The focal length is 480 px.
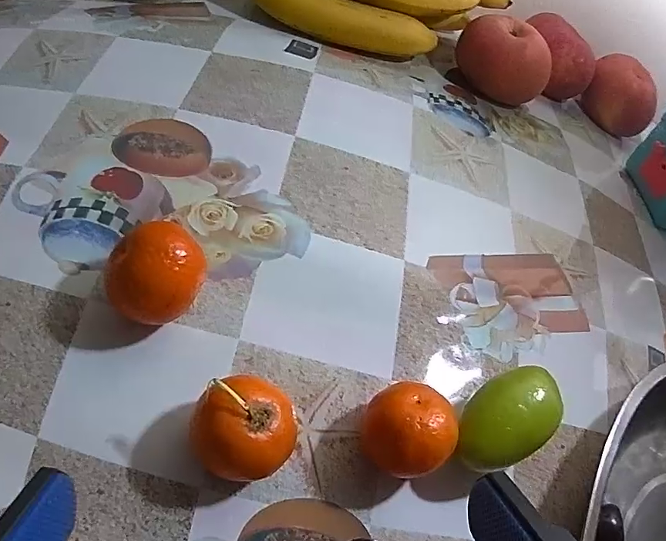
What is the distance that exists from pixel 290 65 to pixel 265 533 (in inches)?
10.57

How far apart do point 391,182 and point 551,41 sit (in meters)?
0.23

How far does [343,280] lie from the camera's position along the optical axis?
21.8cm

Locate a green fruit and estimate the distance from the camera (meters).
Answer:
(510, 415), 0.170 meters

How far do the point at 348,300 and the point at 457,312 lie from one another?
0.06 metres

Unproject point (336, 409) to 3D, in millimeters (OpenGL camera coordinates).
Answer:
(2, -56, -186)

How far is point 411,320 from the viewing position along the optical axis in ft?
0.71

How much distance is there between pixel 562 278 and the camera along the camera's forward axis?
0.851 ft

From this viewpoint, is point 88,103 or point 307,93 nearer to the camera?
point 88,103

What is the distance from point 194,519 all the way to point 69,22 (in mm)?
334

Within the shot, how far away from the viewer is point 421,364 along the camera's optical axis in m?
0.21

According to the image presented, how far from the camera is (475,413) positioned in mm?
175

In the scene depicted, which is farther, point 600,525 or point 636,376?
point 636,376

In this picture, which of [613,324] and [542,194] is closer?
[613,324]

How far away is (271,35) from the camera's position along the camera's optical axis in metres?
0.31

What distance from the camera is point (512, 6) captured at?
38.9 centimetres

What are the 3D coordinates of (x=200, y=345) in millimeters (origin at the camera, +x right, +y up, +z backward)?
(-53, -30, -185)

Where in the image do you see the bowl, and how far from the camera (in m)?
(639, 405), 0.195 m

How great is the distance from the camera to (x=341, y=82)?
29.4 cm
